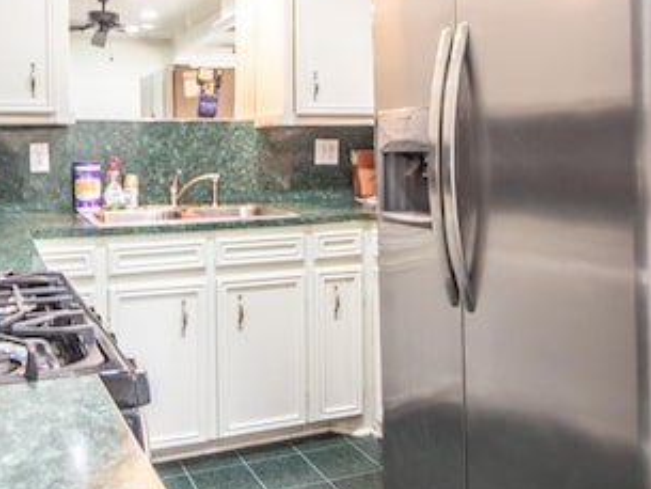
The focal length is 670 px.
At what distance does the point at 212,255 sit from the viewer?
8.05 feet

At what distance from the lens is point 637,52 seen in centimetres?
123

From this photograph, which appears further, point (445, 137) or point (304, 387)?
point (304, 387)

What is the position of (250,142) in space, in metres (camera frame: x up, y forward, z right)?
(0.49, 3.12, -0.36)

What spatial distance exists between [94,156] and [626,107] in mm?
2156

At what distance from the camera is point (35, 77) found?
7.84ft

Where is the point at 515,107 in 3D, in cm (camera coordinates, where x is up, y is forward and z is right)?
(29, 147, 39)

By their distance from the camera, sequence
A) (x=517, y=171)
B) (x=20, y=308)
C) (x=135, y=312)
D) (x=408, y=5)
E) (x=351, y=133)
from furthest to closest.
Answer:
(x=351, y=133)
(x=135, y=312)
(x=408, y=5)
(x=517, y=171)
(x=20, y=308)

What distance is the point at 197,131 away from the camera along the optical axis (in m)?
3.02

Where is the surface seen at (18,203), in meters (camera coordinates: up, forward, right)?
(0.16, 2.63, -1.28)

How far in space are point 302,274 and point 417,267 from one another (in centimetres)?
87

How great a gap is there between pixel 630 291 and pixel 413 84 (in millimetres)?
758

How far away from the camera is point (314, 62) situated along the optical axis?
2873 millimetres

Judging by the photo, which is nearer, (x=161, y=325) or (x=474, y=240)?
(x=474, y=240)

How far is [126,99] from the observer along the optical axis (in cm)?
489

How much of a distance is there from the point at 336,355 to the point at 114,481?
2.25 meters

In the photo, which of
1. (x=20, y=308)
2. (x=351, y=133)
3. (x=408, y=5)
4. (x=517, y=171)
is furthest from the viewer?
(x=351, y=133)

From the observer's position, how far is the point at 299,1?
2.83 m

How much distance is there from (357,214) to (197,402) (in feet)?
3.08

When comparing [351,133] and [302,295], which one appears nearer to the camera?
[302,295]

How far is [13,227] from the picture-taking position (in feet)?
7.13

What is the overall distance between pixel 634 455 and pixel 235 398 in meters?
1.54

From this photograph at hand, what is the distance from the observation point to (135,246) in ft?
7.58
